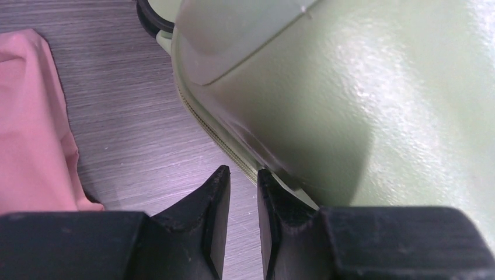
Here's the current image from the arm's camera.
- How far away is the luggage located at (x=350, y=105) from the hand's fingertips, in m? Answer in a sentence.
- Distance from the claw tips to the luggage located at (x=350, y=105) is estimated at 0.090 metres.
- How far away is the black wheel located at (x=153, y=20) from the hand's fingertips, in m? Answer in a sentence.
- Distance from the claw tips to the black wheel located at (x=153, y=20) is estimated at 0.158 metres.
